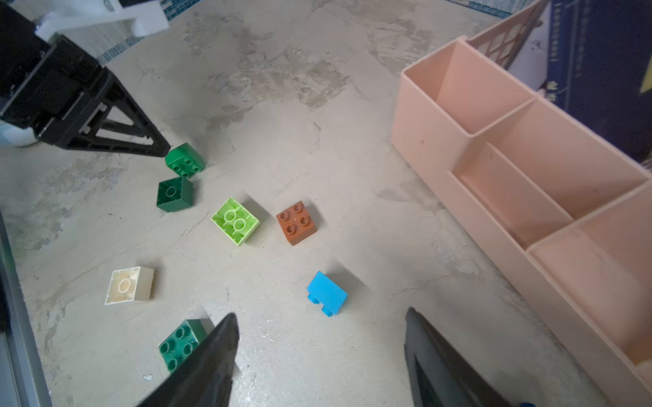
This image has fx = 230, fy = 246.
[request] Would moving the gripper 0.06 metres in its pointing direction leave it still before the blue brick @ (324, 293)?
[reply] Yes
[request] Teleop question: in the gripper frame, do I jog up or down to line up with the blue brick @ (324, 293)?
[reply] Down
